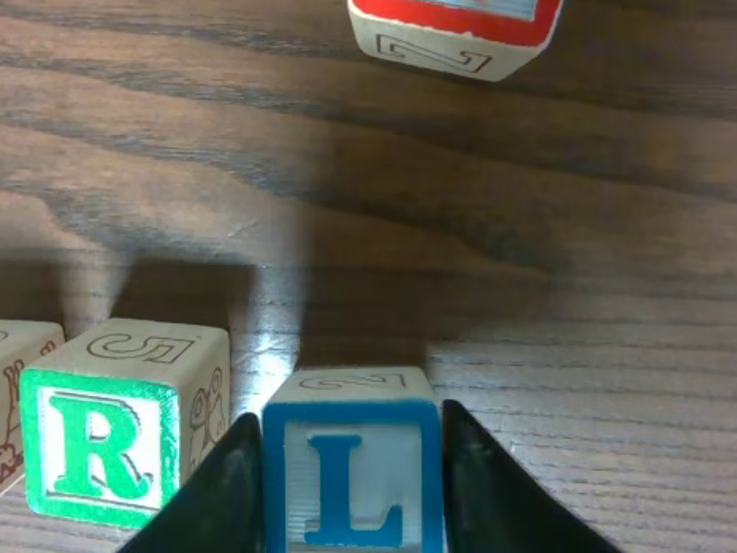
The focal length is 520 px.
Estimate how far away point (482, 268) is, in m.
0.109
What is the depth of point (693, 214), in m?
0.103
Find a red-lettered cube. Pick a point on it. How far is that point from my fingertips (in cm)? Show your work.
Where the fingertips would meet: pixel (336, 454), depth ≈ 9.5 cm
Red-lettered cube: pixel (458, 19), depth ≈ 7.3 cm
Ahead = object depth - fingertip depth = 7.3 - 9.5 = -2.2 cm
Right of the fingertips ≈ 1.8 cm
Down from the fingertips ≈ -7.0 cm
Straight-line distance = √(ahead² + right² + down²) = √((-2.2)² + 1.8² + (-7.0)²) = 7.6 cm
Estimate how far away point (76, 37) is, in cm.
10.8
